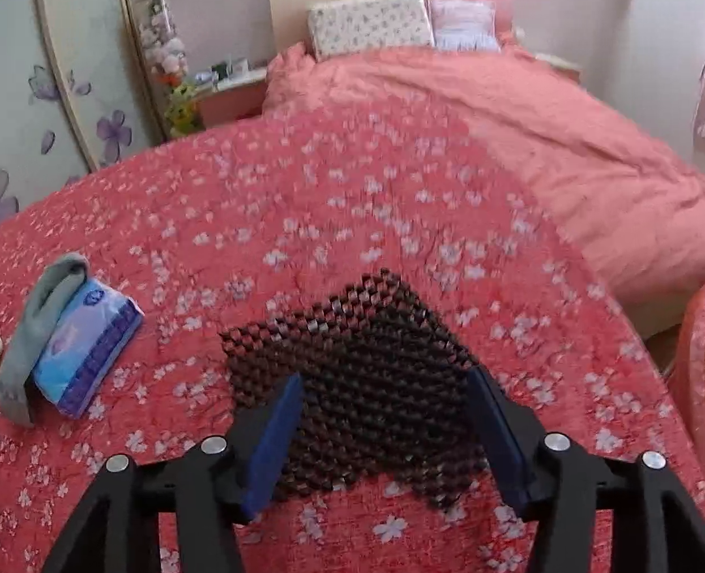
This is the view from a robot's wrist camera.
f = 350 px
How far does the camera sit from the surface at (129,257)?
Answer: 0.211 m
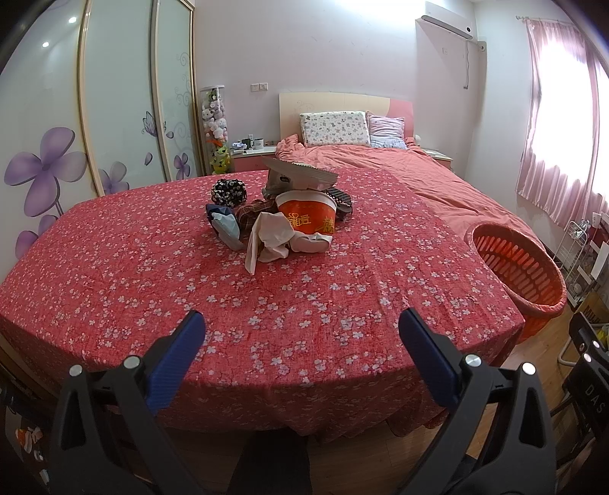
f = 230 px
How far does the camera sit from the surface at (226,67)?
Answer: 1.752 m
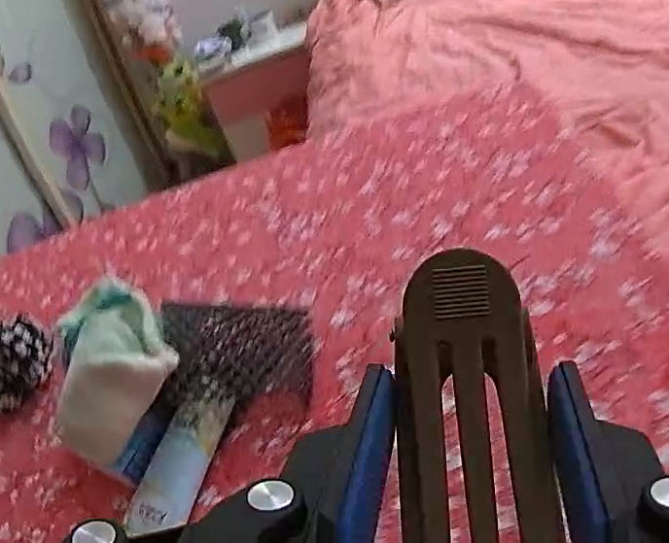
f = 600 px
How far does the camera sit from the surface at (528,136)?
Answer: 0.408 m
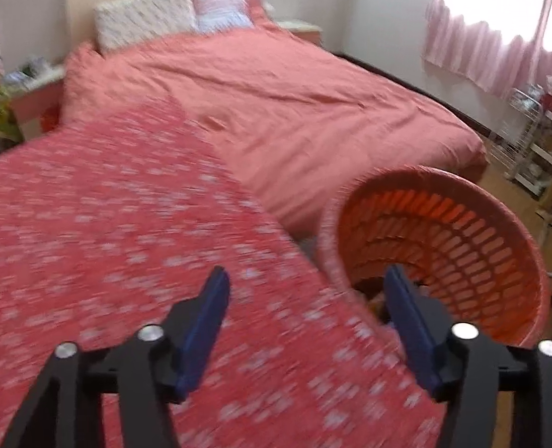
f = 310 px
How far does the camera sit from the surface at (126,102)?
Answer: 1.023 m
